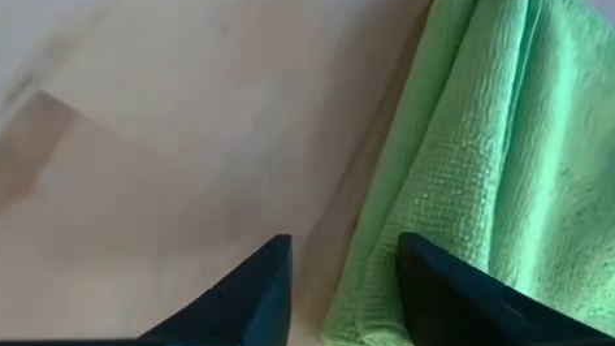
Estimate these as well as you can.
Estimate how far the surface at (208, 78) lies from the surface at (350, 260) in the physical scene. Close to 6.5 cm.
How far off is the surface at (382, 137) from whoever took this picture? 13.1 cm from the camera.
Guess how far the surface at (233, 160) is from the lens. The camera is 11.7 cm from the surface at (233, 160).
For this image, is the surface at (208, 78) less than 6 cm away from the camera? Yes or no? no
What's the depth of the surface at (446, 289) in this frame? 7.7 cm, roughly.
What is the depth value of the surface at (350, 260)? 11.8 cm from the camera.
